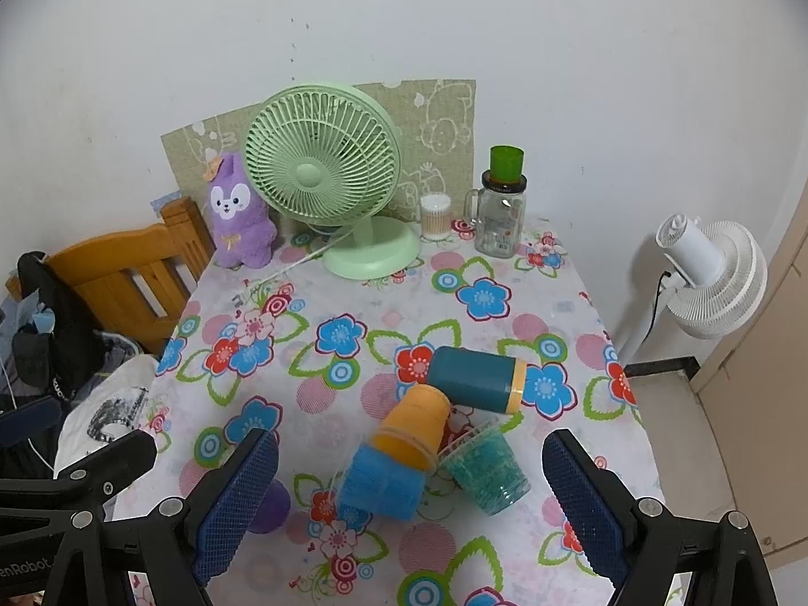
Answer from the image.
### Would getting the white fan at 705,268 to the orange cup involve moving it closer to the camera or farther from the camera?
closer

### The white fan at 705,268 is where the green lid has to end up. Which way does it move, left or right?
right

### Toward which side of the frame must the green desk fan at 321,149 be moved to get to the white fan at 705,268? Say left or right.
right

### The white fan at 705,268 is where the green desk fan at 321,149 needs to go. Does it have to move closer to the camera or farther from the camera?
farther

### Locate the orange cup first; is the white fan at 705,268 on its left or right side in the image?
right

